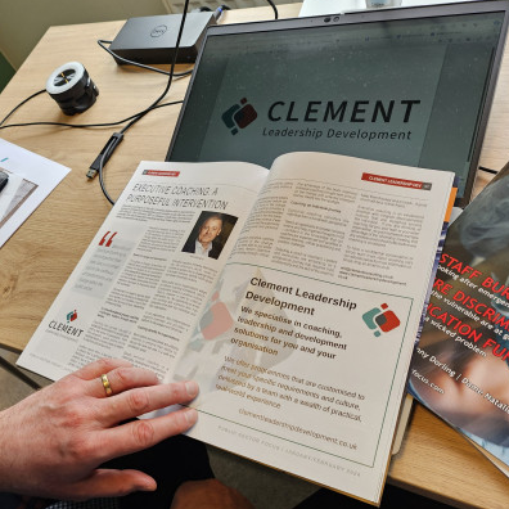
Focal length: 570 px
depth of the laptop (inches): 26.9
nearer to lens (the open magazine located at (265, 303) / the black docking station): open magazine
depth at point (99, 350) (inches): 24.8
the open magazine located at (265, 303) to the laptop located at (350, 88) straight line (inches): 11.8
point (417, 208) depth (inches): 22.6
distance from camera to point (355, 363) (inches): 20.5
